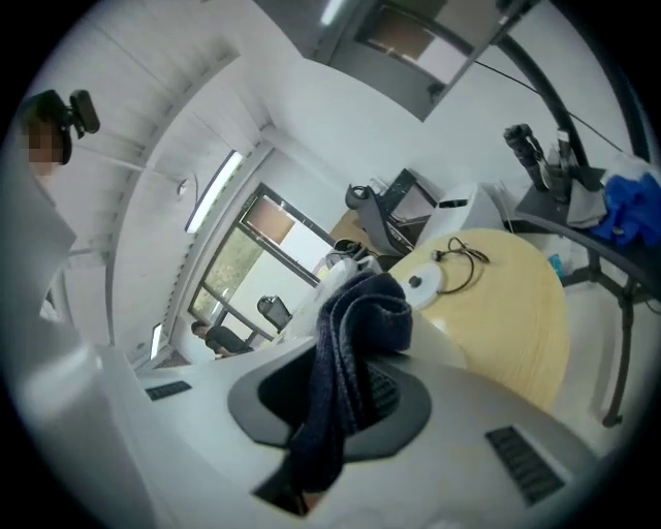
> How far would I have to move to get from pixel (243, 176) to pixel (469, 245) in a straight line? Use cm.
297.0 centimeters
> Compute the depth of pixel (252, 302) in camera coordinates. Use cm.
293.6 centimeters
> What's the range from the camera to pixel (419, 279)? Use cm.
37.0 centimeters
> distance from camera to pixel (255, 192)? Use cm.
260.9 centimeters
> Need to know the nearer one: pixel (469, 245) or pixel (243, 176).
pixel (469, 245)
